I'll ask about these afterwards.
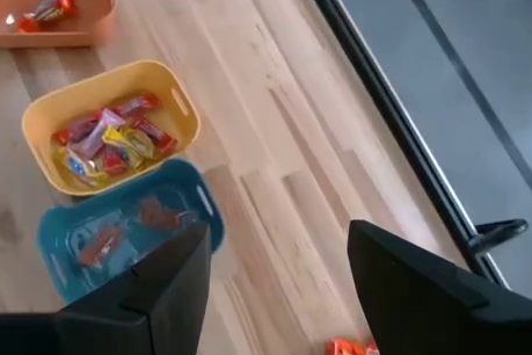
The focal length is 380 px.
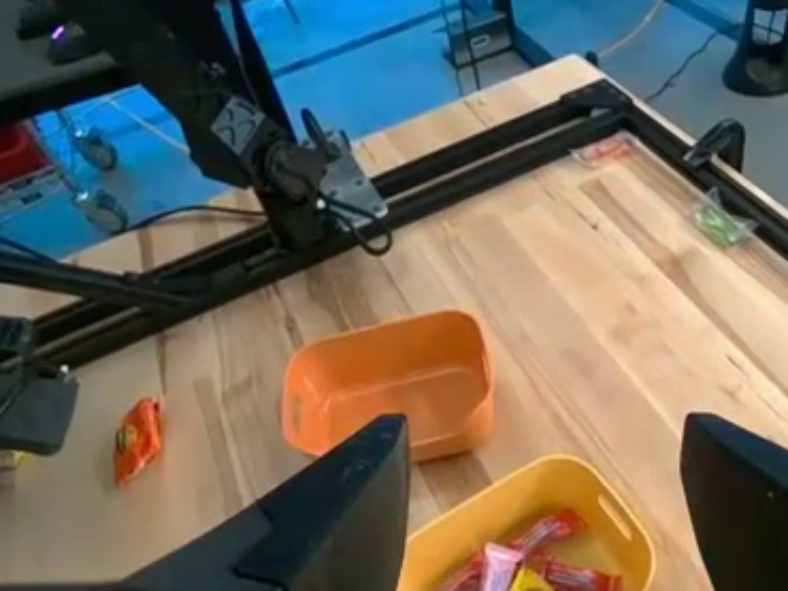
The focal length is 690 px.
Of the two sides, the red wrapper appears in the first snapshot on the left.
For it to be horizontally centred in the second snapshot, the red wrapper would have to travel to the left.
